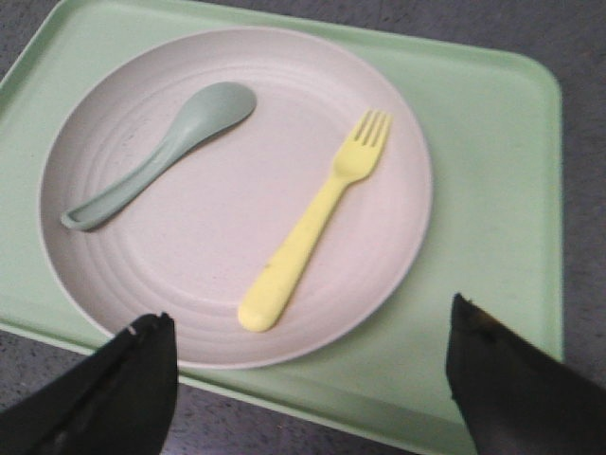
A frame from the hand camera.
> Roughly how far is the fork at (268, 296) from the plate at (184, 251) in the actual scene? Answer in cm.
About 6.2 cm apart.
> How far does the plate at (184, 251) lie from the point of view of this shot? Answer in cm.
That's 27.9 cm.
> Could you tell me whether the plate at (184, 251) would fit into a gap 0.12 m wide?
nope
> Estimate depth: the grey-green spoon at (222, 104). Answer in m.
Somewhere near 0.308 m.
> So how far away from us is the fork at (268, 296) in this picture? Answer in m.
About 0.254 m.
